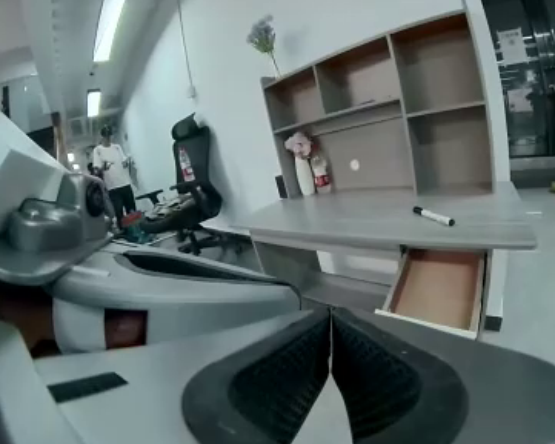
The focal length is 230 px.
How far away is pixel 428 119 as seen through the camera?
65.1 cm

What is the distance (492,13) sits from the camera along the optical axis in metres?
1.423

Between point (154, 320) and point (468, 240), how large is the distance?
49.4cm

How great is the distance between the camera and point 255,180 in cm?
154.0

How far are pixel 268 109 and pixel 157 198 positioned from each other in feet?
4.448

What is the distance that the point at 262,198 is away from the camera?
5.140ft

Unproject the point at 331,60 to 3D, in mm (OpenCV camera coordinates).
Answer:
(182, -611, 737)

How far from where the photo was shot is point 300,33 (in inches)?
34.90

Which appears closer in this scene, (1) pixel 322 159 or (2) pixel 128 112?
(1) pixel 322 159

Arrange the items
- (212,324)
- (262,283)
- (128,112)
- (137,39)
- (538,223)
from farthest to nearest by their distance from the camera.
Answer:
(128,112) → (137,39) → (538,223) → (262,283) → (212,324)

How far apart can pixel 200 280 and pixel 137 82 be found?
12.917 ft

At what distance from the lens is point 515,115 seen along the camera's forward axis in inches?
68.85

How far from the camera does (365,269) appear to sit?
3.617ft

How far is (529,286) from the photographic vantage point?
2.538 feet

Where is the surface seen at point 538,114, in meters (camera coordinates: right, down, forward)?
(3.130, -1.261, 1.518)

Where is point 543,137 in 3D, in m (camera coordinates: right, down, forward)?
(3.224, -0.975, 1.571)

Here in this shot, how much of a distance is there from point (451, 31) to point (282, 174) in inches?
35.77

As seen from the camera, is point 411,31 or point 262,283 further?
point 411,31

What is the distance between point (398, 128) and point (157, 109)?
2765 mm

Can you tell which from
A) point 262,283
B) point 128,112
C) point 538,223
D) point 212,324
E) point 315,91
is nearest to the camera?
point 212,324

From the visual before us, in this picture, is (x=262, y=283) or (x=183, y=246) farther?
(x=183, y=246)

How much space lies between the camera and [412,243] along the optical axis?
43.6cm

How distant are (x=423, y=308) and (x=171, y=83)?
262.8 cm
